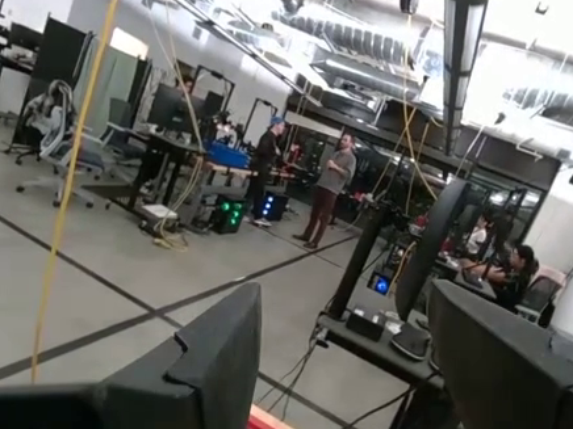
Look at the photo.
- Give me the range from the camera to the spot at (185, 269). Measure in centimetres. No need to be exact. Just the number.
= 374
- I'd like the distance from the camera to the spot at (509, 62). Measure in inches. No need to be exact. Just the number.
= 153
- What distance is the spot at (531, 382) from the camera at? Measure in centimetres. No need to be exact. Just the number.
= 6
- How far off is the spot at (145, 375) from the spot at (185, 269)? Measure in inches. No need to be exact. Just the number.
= 150
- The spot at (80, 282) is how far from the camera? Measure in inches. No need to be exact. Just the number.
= 116
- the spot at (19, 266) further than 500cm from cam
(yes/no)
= No
